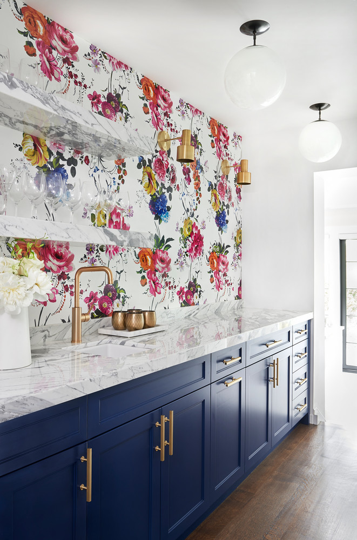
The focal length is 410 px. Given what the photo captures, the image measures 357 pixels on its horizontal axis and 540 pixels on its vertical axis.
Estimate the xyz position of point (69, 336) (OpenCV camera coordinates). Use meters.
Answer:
(-0.54, 0.33, 2.05)

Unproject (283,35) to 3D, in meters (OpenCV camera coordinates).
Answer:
(0.55, -1.22, 2.15)

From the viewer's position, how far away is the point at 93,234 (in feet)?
6.15

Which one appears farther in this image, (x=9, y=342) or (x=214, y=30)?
(x=214, y=30)

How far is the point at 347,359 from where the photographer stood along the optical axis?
5566 millimetres

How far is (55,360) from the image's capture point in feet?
5.14

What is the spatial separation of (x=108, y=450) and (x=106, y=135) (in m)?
1.34

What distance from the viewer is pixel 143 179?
103 inches

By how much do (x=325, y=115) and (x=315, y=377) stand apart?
2.16 metres

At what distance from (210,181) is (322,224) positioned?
107 cm

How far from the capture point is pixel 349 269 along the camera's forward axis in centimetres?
558

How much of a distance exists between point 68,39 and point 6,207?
1.06 metres

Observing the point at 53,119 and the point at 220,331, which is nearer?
the point at 53,119

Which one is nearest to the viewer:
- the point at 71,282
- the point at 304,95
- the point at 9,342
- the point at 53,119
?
the point at 9,342

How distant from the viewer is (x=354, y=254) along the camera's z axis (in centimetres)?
554

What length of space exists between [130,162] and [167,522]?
1.89 m

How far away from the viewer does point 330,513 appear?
216 centimetres

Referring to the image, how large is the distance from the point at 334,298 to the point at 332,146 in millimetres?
3220

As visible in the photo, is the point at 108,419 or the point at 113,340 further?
the point at 113,340

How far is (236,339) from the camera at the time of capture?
221 centimetres

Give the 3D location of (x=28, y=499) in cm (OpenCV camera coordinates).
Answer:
(-42, 64, 115)

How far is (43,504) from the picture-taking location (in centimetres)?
119

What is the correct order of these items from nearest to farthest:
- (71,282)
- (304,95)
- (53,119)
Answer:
(53,119)
(71,282)
(304,95)
